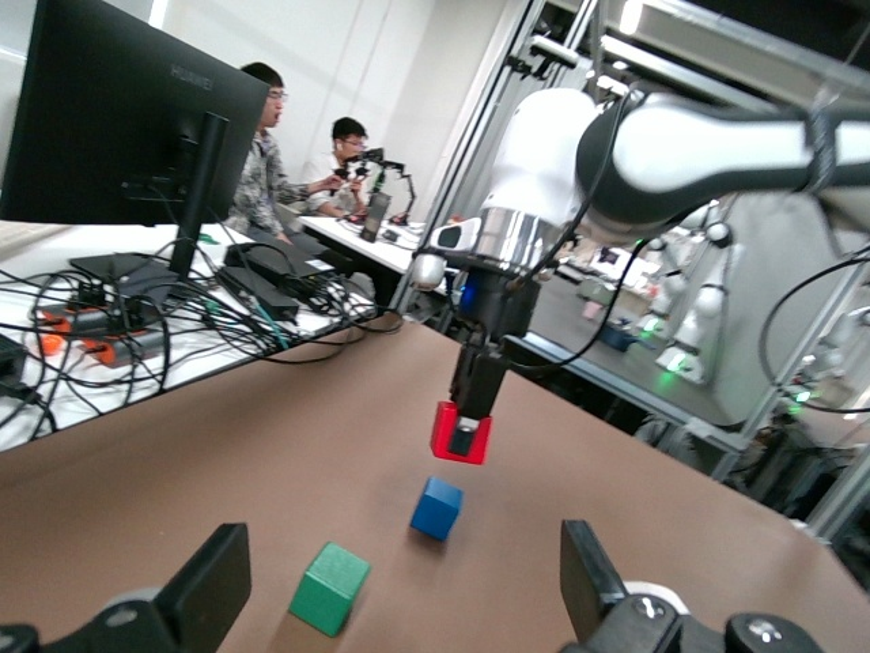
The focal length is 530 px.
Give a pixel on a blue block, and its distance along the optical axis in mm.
(438, 508), 626mm
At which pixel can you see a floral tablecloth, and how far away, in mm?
no floral tablecloth in view
